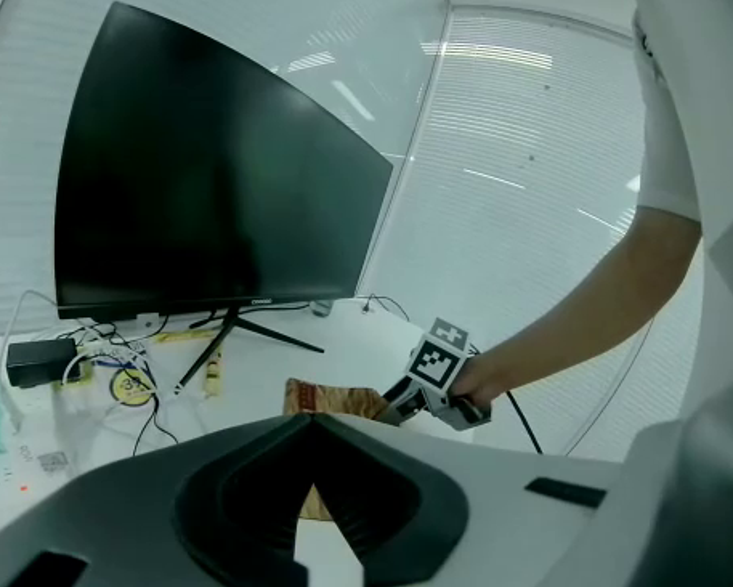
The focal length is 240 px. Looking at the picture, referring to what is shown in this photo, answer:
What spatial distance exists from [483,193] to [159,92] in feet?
3.454

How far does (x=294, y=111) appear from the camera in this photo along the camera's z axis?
30.5cm

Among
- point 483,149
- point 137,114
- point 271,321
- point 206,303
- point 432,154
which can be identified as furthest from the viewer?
point 432,154

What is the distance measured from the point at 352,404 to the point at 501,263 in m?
0.811

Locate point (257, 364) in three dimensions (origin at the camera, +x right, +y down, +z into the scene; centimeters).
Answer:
(-19.6, 13.3, 40.3)

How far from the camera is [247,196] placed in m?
0.303

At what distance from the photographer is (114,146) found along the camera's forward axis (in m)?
0.141

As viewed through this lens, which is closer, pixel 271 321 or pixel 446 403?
pixel 446 403

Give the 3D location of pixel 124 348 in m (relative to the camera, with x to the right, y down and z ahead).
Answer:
(-0.346, 0.084, 0.239)

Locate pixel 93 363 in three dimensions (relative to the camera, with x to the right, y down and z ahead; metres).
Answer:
(-0.357, 0.097, 0.191)

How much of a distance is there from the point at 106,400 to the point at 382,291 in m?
1.064

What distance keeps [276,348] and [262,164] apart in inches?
14.03

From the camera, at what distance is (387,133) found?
845 millimetres

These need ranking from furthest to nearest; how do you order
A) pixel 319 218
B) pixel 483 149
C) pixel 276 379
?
pixel 483 149
pixel 319 218
pixel 276 379

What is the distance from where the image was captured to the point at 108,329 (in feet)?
0.840

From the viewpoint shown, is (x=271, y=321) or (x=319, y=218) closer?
(x=319, y=218)

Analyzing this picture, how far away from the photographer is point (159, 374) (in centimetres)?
25.9

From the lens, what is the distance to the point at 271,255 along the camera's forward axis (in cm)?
38.4

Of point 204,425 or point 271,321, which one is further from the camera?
point 271,321

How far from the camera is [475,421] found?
334 millimetres

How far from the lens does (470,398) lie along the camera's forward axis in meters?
0.342

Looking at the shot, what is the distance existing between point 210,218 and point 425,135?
1.082 meters

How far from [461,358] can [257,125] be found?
413 mm
